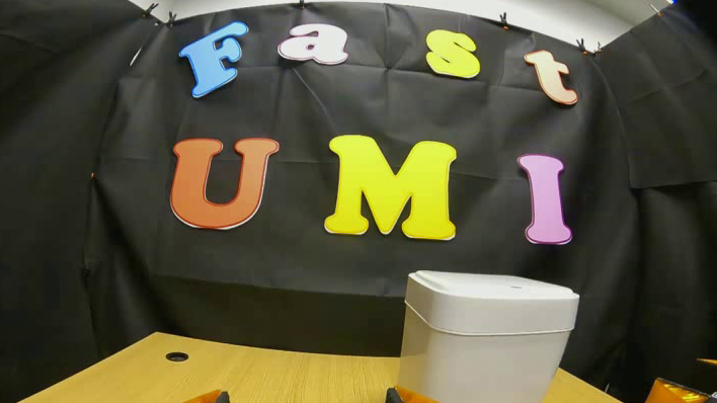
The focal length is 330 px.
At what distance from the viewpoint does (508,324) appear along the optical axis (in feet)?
0.866

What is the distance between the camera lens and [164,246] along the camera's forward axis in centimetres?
69.9

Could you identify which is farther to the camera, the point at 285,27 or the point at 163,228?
the point at 285,27

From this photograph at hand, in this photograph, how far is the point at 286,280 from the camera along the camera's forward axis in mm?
726

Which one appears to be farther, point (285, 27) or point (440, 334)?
point (285, 27)

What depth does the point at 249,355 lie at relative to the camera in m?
0.597

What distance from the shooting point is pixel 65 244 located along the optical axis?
57.6cm

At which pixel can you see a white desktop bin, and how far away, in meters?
(487, 349), 0.263 meters

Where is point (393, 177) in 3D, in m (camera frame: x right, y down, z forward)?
(0.090, -0.071, 0.827)

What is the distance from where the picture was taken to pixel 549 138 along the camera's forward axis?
850mm

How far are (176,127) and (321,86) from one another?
16.55 inches

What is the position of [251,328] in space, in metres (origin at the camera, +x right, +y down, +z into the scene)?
(-0.255, 0.342, 0.688)

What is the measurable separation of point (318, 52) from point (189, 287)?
2.748 ft

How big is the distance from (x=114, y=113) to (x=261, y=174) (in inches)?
21.50

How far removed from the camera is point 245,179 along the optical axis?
2.550ft

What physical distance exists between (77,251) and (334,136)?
781mm

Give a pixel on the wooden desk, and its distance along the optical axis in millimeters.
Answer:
(299, 400), 426 millimeters

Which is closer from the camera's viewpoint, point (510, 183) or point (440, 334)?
point (440, 334)

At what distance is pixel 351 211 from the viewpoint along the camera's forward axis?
2.596 feet
